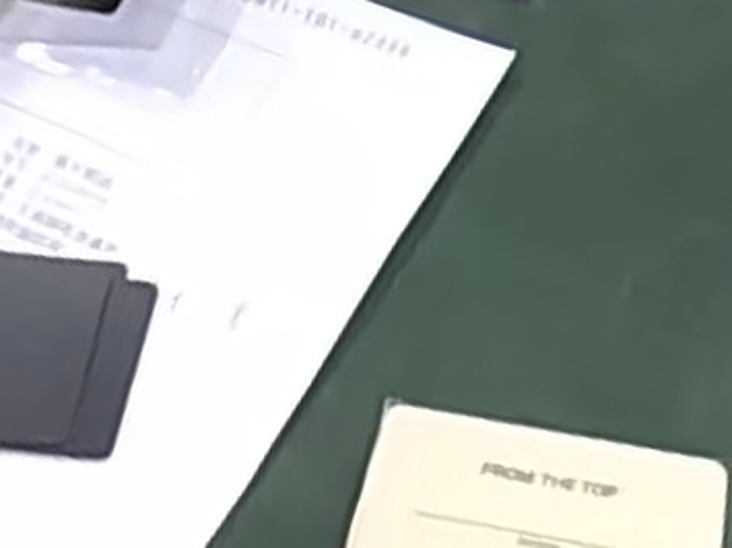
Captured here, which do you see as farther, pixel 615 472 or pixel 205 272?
pixel 205 272

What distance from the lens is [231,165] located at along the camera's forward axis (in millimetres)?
431

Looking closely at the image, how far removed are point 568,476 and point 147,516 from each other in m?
0.11

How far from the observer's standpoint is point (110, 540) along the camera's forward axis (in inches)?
14.68

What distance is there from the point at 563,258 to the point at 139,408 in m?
0.12

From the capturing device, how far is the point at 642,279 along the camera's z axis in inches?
15.59

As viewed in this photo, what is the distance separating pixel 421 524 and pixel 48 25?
0.708ft

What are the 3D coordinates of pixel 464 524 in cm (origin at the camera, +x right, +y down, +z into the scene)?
(2.4, 5.9, 34.7)

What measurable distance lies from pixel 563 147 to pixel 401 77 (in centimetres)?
5.7

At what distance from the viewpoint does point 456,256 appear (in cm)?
40.2

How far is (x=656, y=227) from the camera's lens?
40.3 centimetres

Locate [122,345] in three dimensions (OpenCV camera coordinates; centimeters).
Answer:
(-6.6, 1.9, 40.0)

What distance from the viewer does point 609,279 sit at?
39.6 centimetres

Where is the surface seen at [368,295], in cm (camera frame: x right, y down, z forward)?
(0.1, 0.6, 40.0)

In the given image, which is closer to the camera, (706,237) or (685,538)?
(685,538)

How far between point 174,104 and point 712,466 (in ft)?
0.64

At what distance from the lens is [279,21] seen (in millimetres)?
457

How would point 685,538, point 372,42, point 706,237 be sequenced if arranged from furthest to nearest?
point 372,42 > point 706,237 > point 685,538

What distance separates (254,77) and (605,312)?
0.439 feet

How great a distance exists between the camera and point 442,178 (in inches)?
16.41

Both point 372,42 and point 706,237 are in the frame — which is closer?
point 706,237

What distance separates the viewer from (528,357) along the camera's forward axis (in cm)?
38.7

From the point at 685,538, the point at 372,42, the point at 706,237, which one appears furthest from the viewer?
the point at 372,42
